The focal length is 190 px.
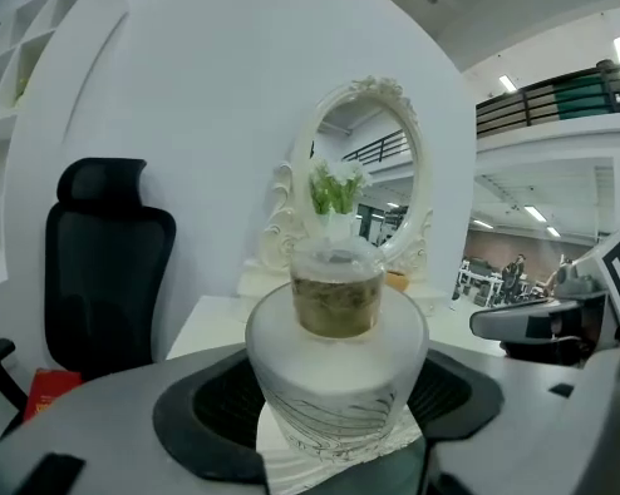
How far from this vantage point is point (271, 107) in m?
0.558

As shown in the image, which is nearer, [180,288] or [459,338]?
[459,338]

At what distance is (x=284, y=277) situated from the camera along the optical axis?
559mm

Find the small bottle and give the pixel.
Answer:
[336,302]

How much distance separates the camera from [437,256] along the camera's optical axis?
2.487 ft

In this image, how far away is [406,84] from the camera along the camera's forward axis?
1.983ft

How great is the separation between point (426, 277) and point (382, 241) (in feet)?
0.846

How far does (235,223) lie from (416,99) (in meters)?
0.902

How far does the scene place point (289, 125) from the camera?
578mm

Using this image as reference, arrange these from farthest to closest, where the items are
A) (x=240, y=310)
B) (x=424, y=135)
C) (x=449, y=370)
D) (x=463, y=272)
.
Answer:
(x=463, y=272) > (x=424, y=135) > (x=240, y=310) > (x=449, y=370)

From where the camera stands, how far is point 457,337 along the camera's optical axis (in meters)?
0.464

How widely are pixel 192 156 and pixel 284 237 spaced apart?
403 mm

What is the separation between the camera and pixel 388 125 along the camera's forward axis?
632mm

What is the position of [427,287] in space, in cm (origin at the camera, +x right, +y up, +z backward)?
(47.3, -16.5, -67.0)

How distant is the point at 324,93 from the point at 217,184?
0.495m

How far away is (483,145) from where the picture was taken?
6.345 ft

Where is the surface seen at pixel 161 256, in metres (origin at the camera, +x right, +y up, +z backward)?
(-0.408, -0.023, -0.458)

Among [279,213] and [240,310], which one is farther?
[279,213]
